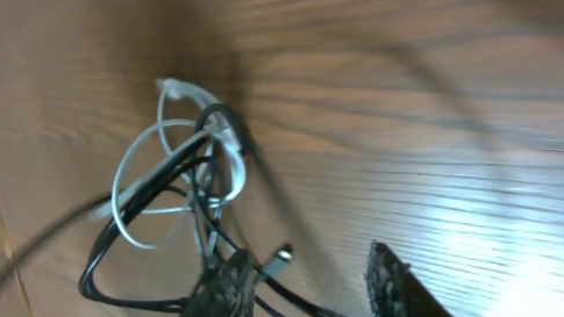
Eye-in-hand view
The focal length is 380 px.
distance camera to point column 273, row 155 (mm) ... 243
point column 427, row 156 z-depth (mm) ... 177
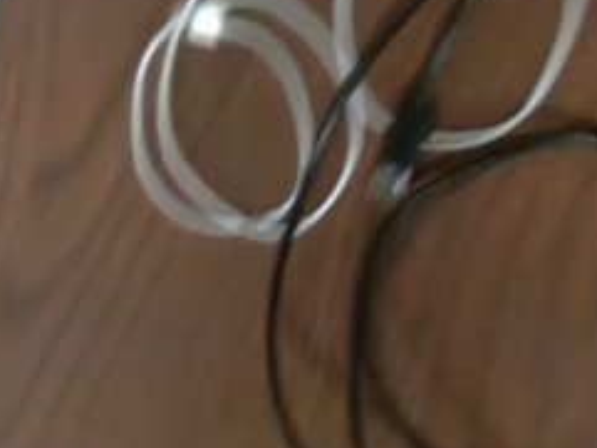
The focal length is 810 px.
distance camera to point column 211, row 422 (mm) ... 381
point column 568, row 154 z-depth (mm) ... 285
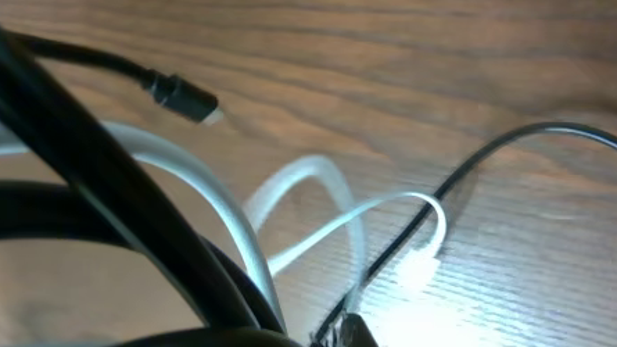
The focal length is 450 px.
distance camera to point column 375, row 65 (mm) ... 228
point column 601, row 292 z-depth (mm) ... 184
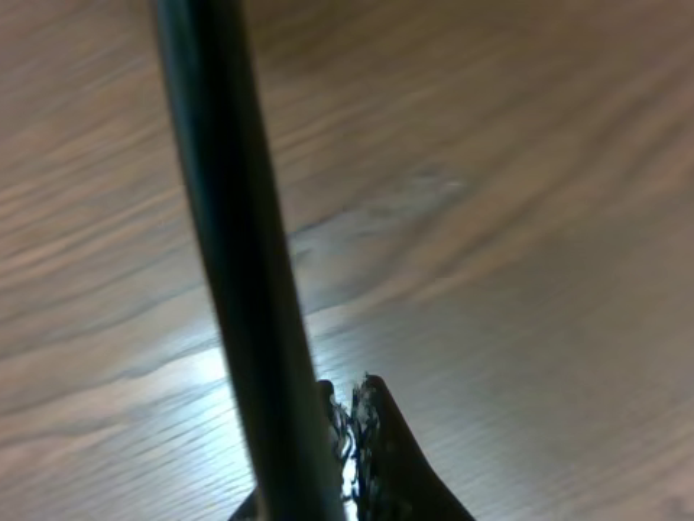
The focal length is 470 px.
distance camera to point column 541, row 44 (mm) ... 195
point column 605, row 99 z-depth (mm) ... 206
